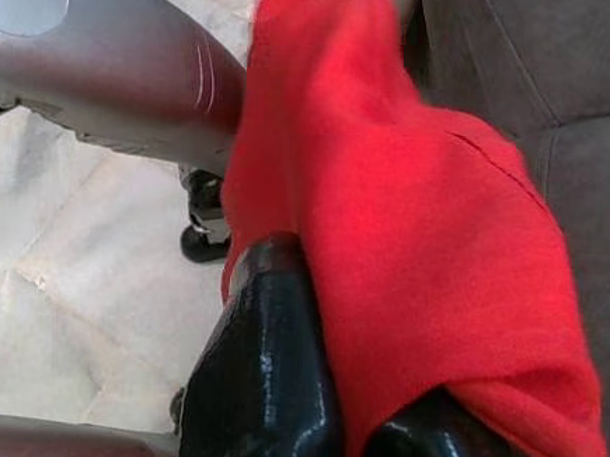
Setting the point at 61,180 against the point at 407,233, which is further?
the point at 61,180

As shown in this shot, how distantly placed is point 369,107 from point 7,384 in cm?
88.1

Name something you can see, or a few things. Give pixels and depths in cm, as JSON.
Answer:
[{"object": "red fabric", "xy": [410, 189], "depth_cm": 7.6}]

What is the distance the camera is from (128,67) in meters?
0.263

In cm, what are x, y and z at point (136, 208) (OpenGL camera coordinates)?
(-27.0, 3.3, -88.8)

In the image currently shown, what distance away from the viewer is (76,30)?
0.238 m

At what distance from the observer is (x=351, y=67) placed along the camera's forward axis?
0.370 feet

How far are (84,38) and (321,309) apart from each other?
0.224 meters

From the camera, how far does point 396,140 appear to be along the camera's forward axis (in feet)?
0.277

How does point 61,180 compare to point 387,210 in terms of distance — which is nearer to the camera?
point 387,210

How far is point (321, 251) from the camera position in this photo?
70mm

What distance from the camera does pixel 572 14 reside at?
0.487 meters

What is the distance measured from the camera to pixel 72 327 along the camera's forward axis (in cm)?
83.5

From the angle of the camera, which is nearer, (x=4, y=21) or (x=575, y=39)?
(x=4, y=21)

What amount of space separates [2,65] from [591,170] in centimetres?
42.0

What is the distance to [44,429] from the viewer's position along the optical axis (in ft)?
0.758

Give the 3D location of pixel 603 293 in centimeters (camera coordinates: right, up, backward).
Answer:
(21.0, -4.5, -41.4)
